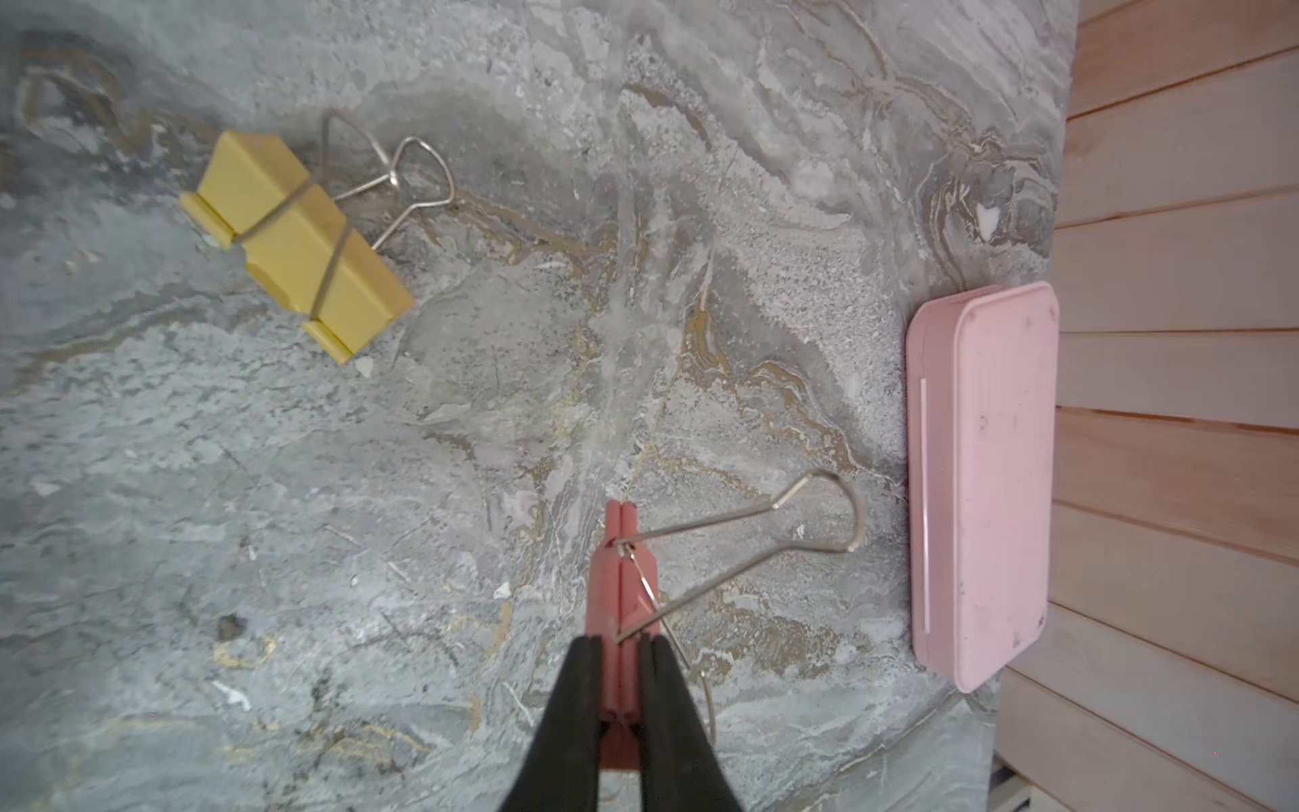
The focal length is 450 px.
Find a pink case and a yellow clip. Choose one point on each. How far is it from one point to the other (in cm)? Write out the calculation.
Pink case: pixel (981, 336), depth: about 21.8 cm
Yellow clip: pixel (345, 289), depth: about 12.0 cm
Difference across the image: about 24.5 cm
Depth difference = 21.8 - 12.0 = 9.8 cm
Total distance = sqrt(difference across the image^2 + depth difference^2) = sqrt(24.5^2 + 9.8^2) = 26.4 cm
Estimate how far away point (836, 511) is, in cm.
23.5
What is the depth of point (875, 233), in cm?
22.1
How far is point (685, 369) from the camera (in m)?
0.19
